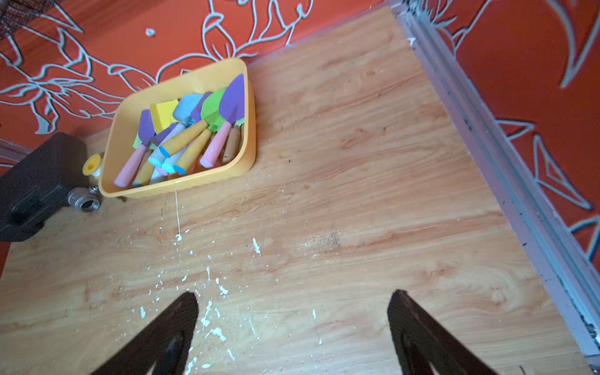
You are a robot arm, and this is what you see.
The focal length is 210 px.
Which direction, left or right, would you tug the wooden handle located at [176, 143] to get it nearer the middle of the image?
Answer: Right
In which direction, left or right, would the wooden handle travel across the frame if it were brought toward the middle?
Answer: Right
